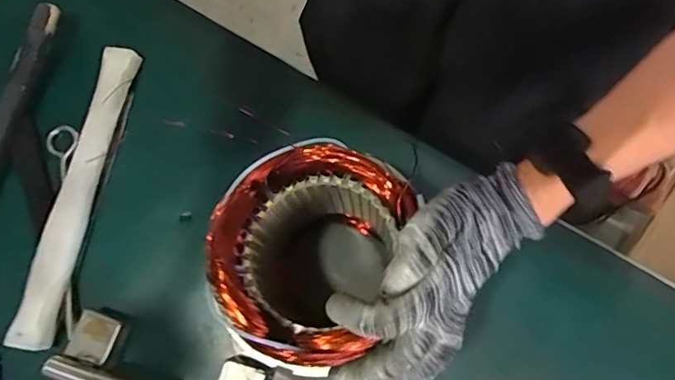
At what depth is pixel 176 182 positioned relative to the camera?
51.6 centimetres

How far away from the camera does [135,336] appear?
0.486 meters

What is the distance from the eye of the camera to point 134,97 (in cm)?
52.7

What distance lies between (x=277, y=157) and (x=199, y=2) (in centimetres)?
116.0

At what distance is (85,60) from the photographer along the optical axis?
0.531m

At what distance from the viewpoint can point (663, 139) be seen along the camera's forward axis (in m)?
0.282

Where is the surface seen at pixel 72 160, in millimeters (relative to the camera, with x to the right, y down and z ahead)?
(-260, -30, 510)

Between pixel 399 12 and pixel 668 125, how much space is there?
9.31 inches

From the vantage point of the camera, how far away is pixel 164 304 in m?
0.496

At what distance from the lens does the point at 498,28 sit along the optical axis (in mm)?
368

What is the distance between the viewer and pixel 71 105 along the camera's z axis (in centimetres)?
53.3

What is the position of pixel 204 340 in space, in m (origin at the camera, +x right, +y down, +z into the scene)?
(-0.124, 0.141, 0.485)

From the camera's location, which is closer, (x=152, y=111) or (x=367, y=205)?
(x=367, y=205)

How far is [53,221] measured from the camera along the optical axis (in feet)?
1.594

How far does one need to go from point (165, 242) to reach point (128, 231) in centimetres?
3.5

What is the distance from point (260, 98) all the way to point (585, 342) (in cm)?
39.7

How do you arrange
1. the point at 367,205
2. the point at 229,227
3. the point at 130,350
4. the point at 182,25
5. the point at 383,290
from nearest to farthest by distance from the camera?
1. the point at 383,290
2. the point at 229,227
3. the point at 367,205
4. the point at 130,350
5. the point at 182,25

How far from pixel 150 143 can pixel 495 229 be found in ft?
1.208

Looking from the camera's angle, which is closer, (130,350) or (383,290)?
(383,290)

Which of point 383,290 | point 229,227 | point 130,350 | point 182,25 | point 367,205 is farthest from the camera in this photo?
point 182,25

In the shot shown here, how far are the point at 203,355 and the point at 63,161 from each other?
241 millimetres

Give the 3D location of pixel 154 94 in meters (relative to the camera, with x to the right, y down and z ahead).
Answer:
(-0.189, -0.100, 0.530)

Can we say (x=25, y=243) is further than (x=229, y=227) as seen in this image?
Yes
